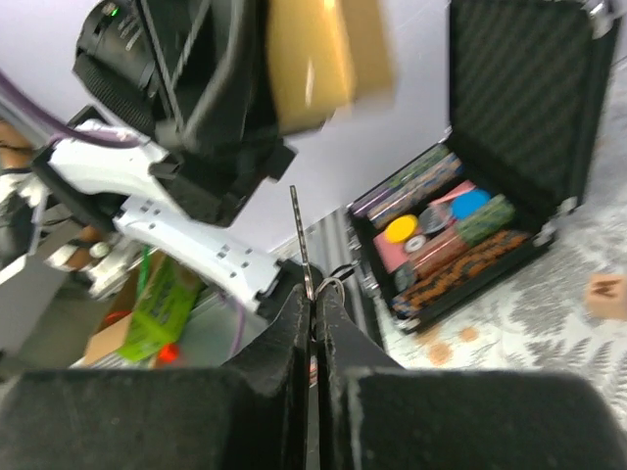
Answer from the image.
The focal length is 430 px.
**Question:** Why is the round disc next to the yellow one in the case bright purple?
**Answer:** None of the round discs is bright purple; the others near the yellow one are blue and greyish.

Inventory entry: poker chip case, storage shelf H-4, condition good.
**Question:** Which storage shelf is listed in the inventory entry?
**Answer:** Shelf H-4

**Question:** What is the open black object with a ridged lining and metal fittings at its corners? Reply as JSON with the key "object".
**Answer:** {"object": "case"}

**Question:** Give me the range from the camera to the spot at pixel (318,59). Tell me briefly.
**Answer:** 8.0 centimetres.

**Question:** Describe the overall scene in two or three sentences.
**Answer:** A tilted view from a gripper looks over a tabletop with a leaf-like pattern, where an open case holds colourful round and rolled items. Another robot arm in black and white reaches in from the left, near a blurred yellowish block at the top. Behind it, on the left, is a cardboard box with something bright green in it.

